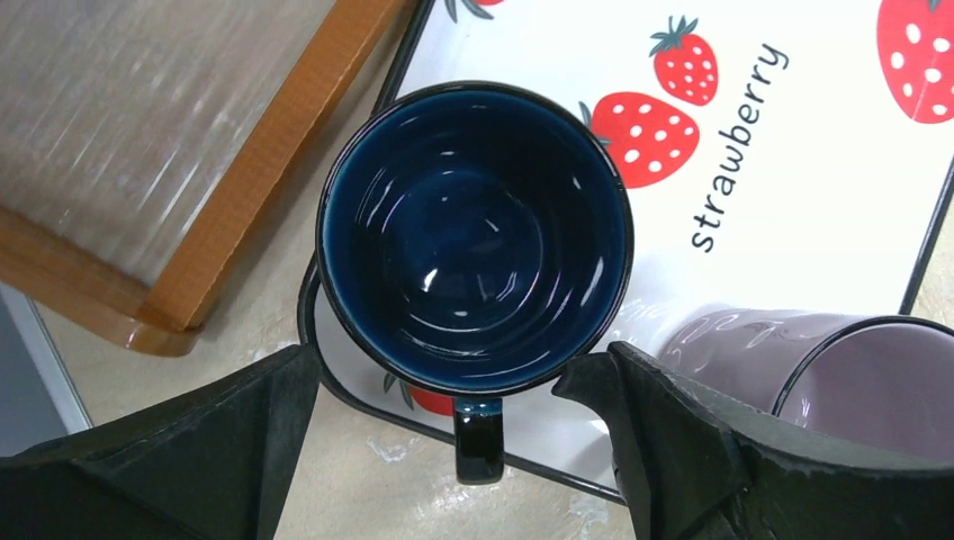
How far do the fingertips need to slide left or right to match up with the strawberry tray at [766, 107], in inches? right 5.8 inches
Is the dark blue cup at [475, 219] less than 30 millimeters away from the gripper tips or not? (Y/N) N
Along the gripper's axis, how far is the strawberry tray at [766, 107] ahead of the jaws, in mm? 138 millimeters
